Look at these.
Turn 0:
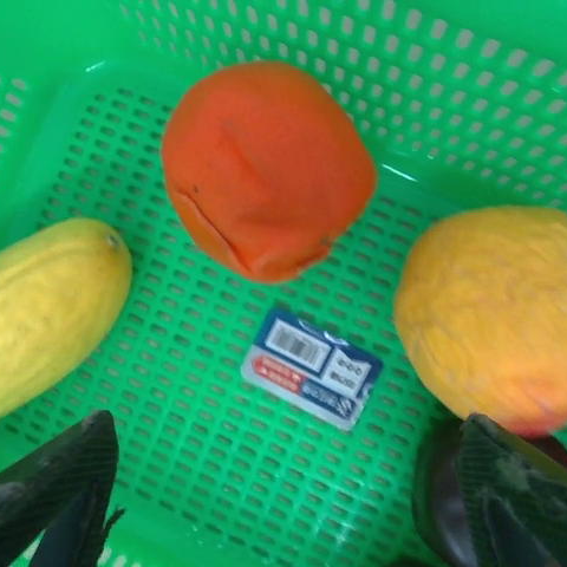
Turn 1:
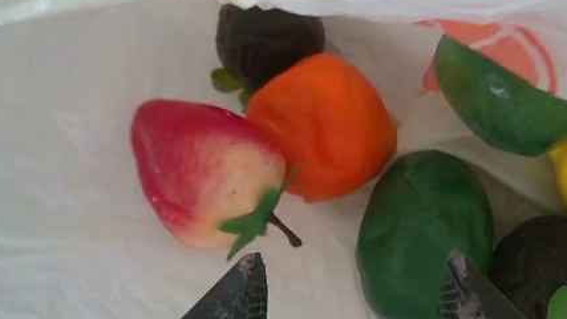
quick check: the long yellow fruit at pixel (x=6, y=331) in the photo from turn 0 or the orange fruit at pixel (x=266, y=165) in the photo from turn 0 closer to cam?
The orange fruit.
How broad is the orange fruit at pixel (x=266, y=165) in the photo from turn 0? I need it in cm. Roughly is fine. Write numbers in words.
Six centimetres.
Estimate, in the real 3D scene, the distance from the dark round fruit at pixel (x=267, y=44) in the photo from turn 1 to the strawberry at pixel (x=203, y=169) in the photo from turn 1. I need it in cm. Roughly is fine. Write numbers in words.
Eight centimetres.
